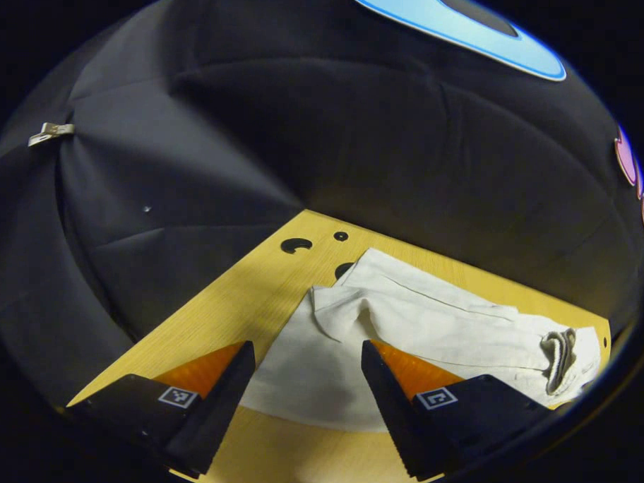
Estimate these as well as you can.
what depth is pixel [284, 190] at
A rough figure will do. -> The camera is 0.38 m from pixel [284, 190].
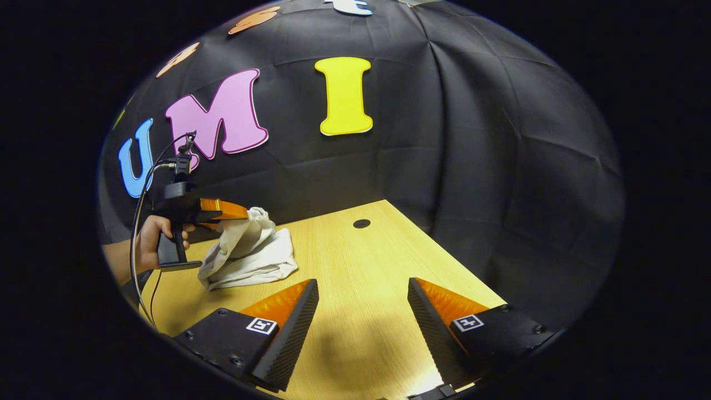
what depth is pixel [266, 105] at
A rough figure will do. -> The camera is 0.39 m from pixel [266, 105].
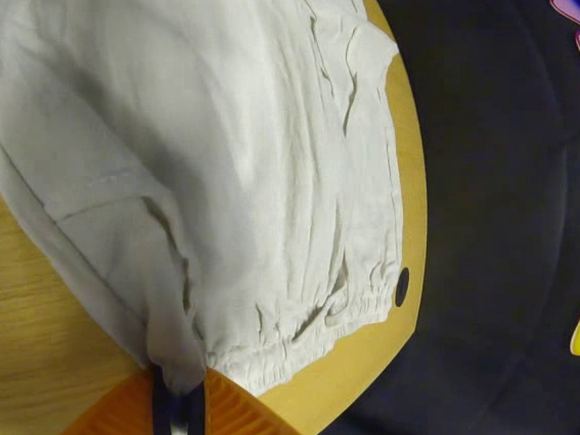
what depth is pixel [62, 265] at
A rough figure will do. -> The camera is 0.09 m from pixel [62, 265].
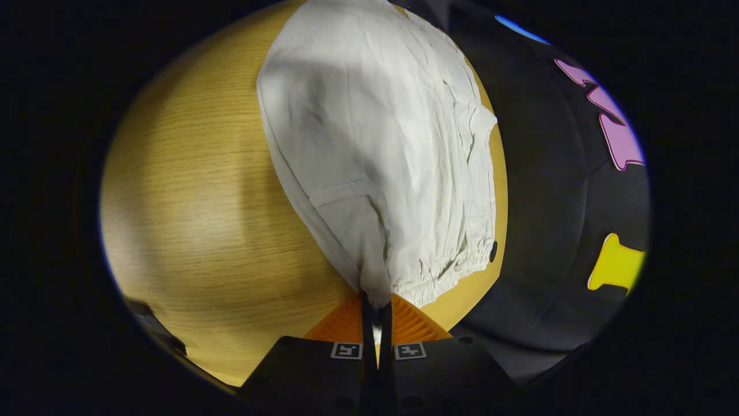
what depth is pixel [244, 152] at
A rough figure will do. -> The camera is 0.09 m from pixel [244, 152].
